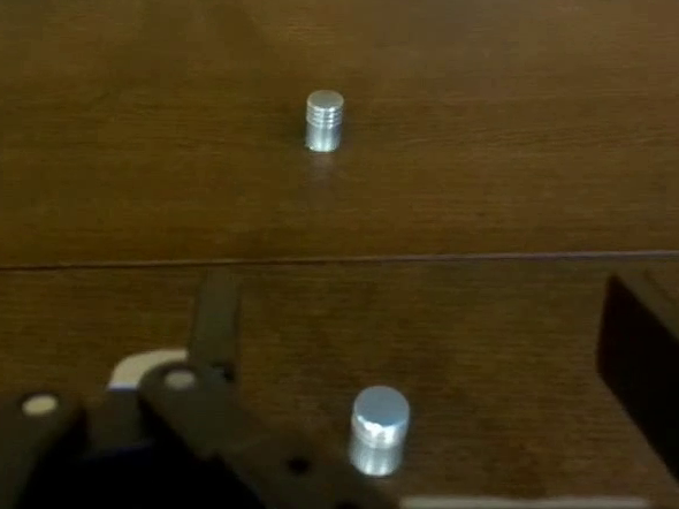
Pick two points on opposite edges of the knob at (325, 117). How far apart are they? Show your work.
Actual size ≈ 2.0 cm
Opposite edges: (325, 90), (325, 152)
Size in pixels = 152 - 90 = 62 px
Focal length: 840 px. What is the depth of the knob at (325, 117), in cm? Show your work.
Depth = focal length × actual size / size in pixels = 840 × 2.0 / 62 = 27.1 cm
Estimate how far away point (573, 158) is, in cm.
28.0
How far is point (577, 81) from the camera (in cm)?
31.8
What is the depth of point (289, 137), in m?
0.286
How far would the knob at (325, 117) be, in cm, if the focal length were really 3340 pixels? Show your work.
Depth = focal length × actual size / size in pixels = 3340 × 2.0 / 62 = 107.7 cm
